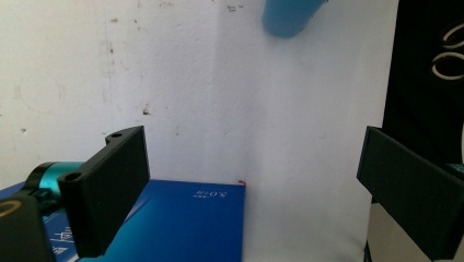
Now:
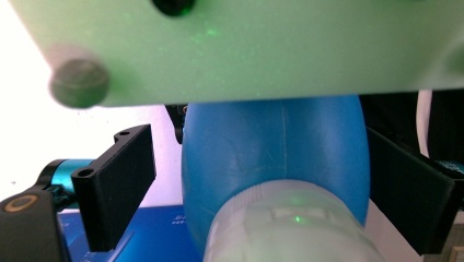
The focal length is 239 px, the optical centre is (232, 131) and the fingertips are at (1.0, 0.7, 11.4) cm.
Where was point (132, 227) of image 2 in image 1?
[146, 195]
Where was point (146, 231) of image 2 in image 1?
[160, 201]
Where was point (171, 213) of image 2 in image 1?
[191, 188]
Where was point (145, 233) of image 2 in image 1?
[159, 202]
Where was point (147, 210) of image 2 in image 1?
[161, 182]
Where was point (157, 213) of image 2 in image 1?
[173, 186]
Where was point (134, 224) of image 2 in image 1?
[147, 192]
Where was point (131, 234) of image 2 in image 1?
[145, 200]
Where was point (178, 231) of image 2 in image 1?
[200, 205]
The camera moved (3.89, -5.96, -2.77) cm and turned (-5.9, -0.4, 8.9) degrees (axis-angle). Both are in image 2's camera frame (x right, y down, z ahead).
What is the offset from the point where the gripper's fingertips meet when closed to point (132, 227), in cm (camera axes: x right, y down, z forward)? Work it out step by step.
In image 1: (146, 195)
Lens distortion: small
Without the rotation = (146, 195) rotated by (5.9, 0.4, -8.9) degrees = (159, 181)
Parallax in y = 181 - 227 = -46 px
Pixels from centre = 181 - 131 = 50 px
Depth = (focal length * move down - pixels from centre * move ahead) / parallax = (239 * (-5.96) - 50 * (-2.77)) / (-46) = (-1424.44 - (-138.5)) / (-46) = -1285.94 / (-46) = 28.0 cm
Right of the camera ≈ -11.8 cm
Down from the camera ≈ 11.5 cm
From the fingertips = (right, down, depth) - fingertips = (-11.8, 11.5, 28.0) - (1.0, 0.7, 11.4) = (-12.8, 10.8, 16.6) cm
Would the fingertips close on that exact spot? no
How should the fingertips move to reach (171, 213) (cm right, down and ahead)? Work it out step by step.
In image 1: (191, 188)
Lens distortion: small
Without the rotation = (191, 188) rotated by (5.9, 0.4, -8.9) degrees = (201, 168)
Parallax in y = 168 - 213 = -45 px
Pixels from centre = 168 - 131 = 37 px
Depth = (focal length * move down - pixels from centre * move ahead) / parallax = (239 * (-5.96) - 37 * (-2.77)) / (-45) = (-1424.44 - (-102.49)) / (-45) = -1321.95 / (-45) = 29.4 cm
Right of the camera = (x - centre x) * depth / focal length = (171 - 232) * 29.4 / 239 = -7.5 cm
Down from the camera = (y - centre y) * depth / focal length = (213 - 131) * 29.4 / 239 = 10.1 cm
From the fingertips = (right, down, depth) - fingertips = (-7.5, 10.1, 29.4) - (1.0, 0.7, 11.4) = (-8.5, 9.4, 18.0) cm
Would the fingertips close on that exact spot? no
